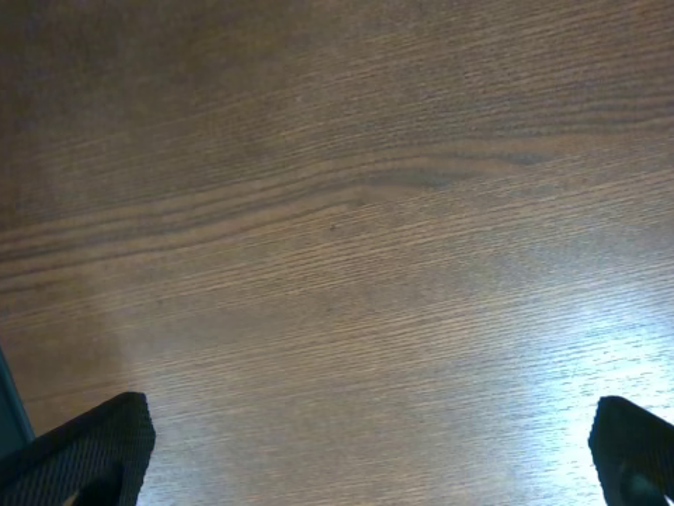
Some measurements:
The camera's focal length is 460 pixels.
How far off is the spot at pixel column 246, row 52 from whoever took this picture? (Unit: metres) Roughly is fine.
Close to 0.25 m.

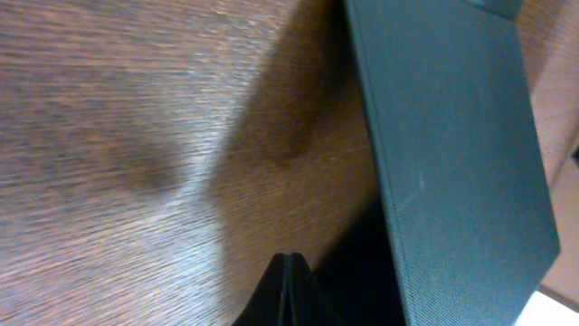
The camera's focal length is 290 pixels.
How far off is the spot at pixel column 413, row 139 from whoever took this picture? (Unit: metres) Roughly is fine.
Close to 0.12 m.

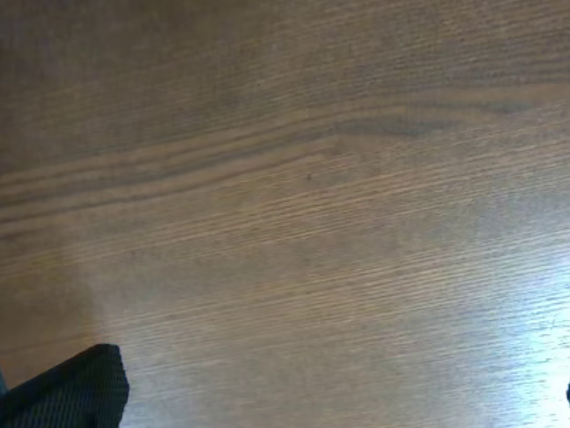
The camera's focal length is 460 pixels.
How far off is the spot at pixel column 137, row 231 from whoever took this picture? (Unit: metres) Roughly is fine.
Close to 0.28 m.

